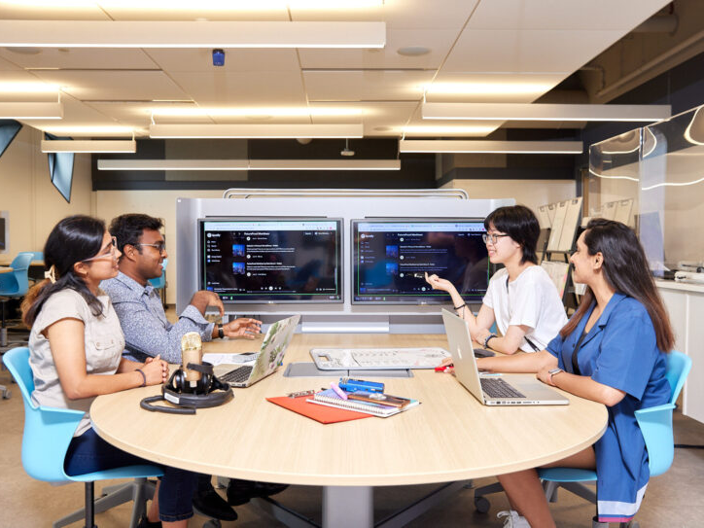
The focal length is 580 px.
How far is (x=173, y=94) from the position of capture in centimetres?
653

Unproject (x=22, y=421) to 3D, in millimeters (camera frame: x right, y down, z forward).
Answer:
(-2244, 1074, 3911)

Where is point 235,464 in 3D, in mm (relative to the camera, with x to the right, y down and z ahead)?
(-227, 390, 1123)

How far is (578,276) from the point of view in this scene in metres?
1.96

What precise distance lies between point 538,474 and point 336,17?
388 centimetres

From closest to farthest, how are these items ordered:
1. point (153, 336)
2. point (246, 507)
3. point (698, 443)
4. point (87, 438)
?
point (87, 438) → point (153, 336) → point (246, 507) → point (698, 443)

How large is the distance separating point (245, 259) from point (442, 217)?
3.01 ft

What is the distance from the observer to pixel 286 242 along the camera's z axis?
103 inches

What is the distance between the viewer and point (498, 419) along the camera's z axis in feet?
4.66

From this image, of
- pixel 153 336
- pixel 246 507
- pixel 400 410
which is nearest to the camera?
pixel 400 410

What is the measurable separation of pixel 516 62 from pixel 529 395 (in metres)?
4.58

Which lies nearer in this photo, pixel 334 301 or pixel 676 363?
pixel 676 363

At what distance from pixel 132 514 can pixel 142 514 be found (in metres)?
0.04

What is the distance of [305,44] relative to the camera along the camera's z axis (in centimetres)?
390

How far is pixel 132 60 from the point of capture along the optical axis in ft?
17.4

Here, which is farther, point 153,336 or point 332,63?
point 332,63

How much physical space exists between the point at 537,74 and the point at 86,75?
4.53m

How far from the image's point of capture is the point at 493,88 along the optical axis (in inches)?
250

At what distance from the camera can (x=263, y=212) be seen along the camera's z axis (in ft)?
8.96

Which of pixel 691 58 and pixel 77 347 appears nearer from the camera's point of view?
pixel 77 347

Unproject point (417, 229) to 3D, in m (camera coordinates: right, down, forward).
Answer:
(0.29, -0.15, 2.58)

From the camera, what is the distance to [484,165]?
9758 mm

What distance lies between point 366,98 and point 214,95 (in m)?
1.75
